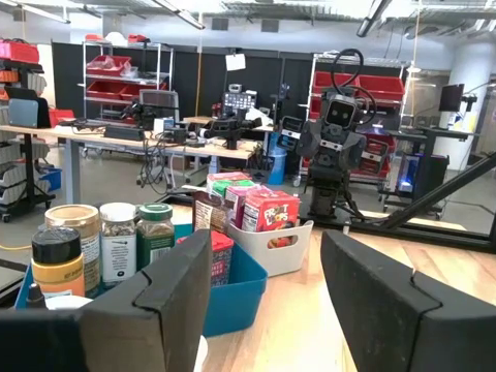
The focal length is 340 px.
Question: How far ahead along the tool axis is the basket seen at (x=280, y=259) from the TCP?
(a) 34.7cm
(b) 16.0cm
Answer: (a) 34.7cm

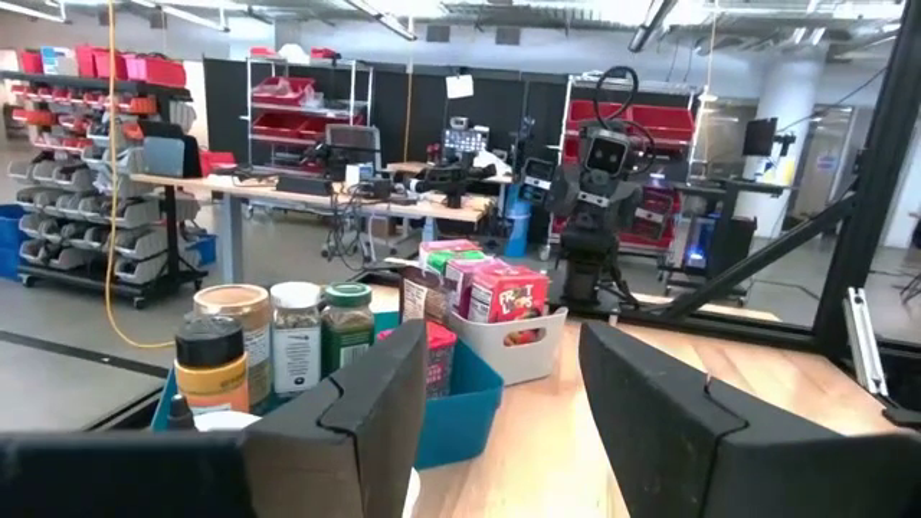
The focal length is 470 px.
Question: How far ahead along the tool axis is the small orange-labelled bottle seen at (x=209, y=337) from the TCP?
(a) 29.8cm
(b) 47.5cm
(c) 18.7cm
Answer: (c) 18.7cm

